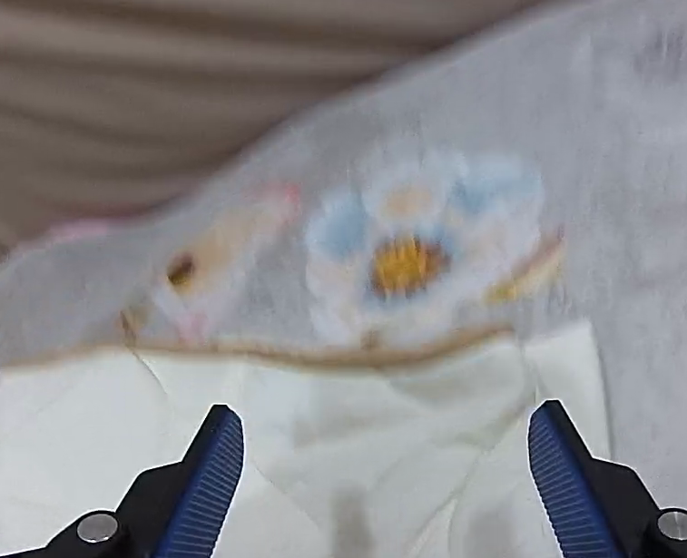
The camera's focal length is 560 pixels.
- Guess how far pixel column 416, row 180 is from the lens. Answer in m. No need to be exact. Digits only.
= 0.40
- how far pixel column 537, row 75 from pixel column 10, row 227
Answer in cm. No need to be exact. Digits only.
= 71
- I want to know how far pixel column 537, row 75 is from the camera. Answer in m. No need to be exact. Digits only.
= 0.42
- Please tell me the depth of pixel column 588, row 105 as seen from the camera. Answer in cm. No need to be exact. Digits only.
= 36
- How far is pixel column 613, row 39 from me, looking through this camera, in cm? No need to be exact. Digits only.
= 40
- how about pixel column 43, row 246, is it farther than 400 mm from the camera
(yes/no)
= Yes
